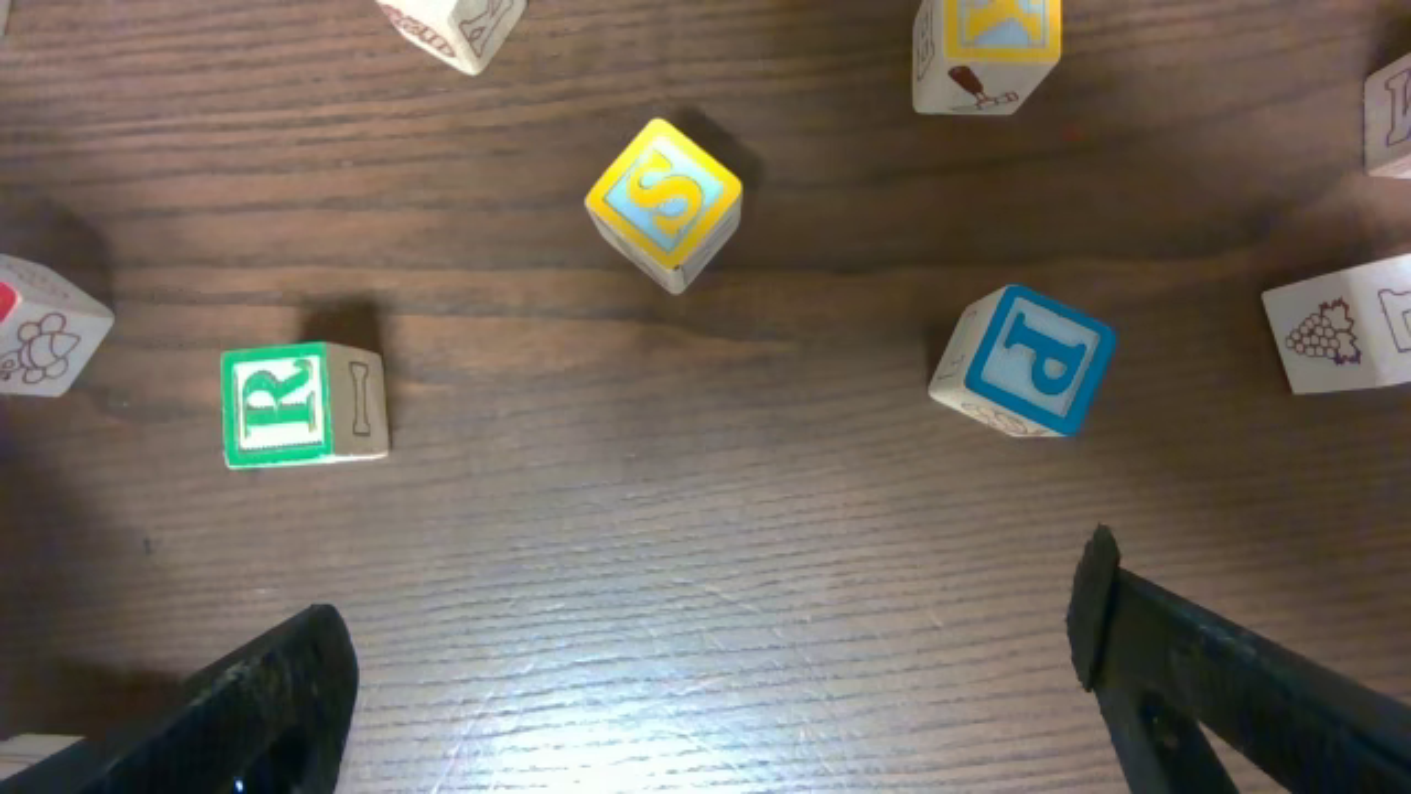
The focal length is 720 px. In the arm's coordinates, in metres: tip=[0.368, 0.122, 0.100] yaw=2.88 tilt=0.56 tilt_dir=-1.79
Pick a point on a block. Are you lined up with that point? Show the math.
Block: pixel (664, 201)
Spot straight below the gripper: (711, 568)
Offset right in the picture ≈ -0.012 m
Offset up in the picture ≈ 0.094 m
Picture right, in the arm's axes = (cos(yaw), sin(yaw)) = (cos(2.88), sin(2.88)) = (-0.966, 0.259)
Picture up, in the arm's axes = (-sin(yaw), cos(yaw)) = (-0.259, -0.966)
Move = offset right × picture right + offset up × picture up = -0.012 × (-0.966, 0.259) + 0.094 × (-0.259, -0.966) = (-0.013, -0.094) m
Target = tip + move = (0.368, 0.122) + (-0.013, -0.094) = (0.355, 0.028) m
Length of the move = √((-0.013)² + (-0.094)²) = 0.095 m
Lined up (within 0.02 m)? 0.095 ≥ 0.02, so no
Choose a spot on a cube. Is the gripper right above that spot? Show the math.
Cube: pixel (300, 389)
Spot straight below the gripper: (711, 568)
Offset right in the picture ≈ -0.103 m
Offset up in the picture ≈ 0.047 m
Picture right, in the arm's axes = (cos(yaw), sin(yaw)) = (cos(2.88), sin(2.88)) = (-0.966, 0.259)
Picture up, in the arm's axes = (-sin(yaw), cos(yaw)) = (-0.259, -0.966)
Move = offset right × picture right + offset up × picture up = -0.103 × (-0.966, 0.259) + 0.047 × (-0.259, -0.966) = (0.087, -0.072) m
Target = tip + move = (0.368, 0.122) + (0.087, -0.072) = (0.455, 0.050) m
Length of the move = √(0.087² + (-0.072)²) = 0.113 m
Lined up (within 0.02 m)? 0.113 ≥ 0.02, so no
